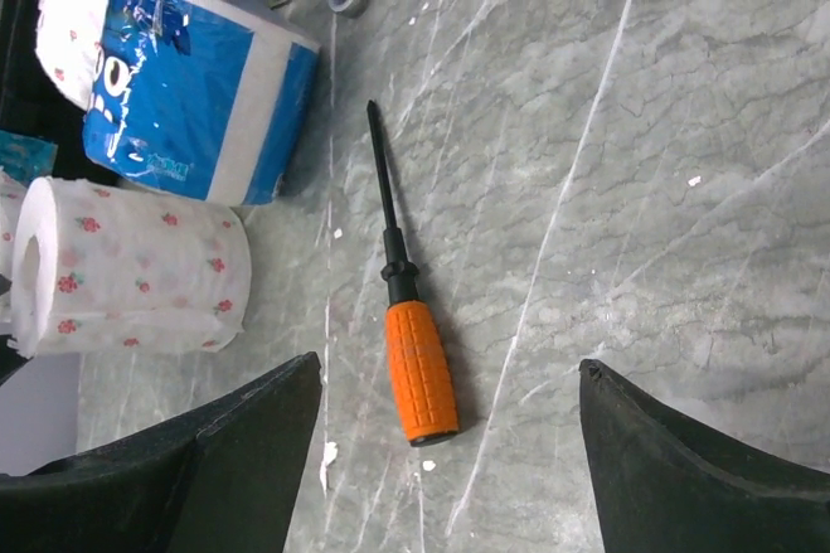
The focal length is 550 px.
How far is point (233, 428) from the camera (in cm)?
9.6
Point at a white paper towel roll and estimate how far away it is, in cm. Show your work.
Location: (129, 258)
Edge pixels: (130, 192), (130, 348)
Apparent size = 348 − 192 = 156 px
Actual size ≈ 9.9 cm
Depth = focal length × actual size / apparent size = 550 × 9.9 / 156 = 34.9 cm
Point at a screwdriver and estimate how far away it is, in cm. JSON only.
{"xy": [422, 383], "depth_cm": 23.7}
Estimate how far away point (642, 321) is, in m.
0.20
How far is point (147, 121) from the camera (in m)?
0.28
